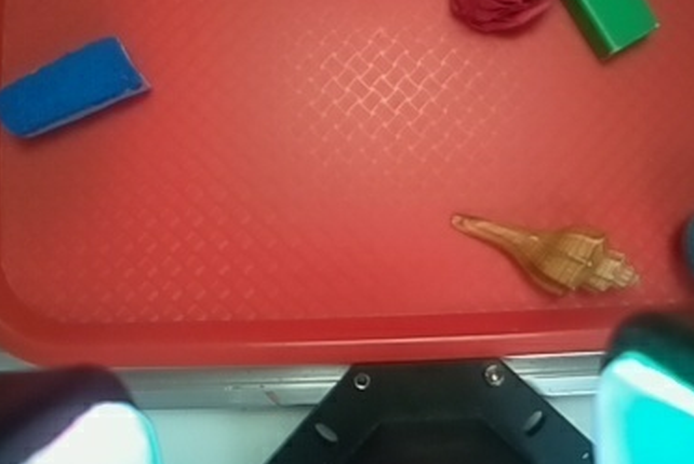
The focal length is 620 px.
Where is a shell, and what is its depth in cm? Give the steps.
Pixel: (557, 256)
Edges: (541, 287), (548, 230)
Span in the image = √((548 - 541)² + (287 - 230)²) = 57 px
True span ≈ 2.6 cm
Distance = focal length · true span / span in the image = 620 · 2.6 / 57 = 28.3 cm
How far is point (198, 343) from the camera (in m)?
0.279
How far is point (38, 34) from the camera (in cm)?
29.6
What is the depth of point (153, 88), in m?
0.296
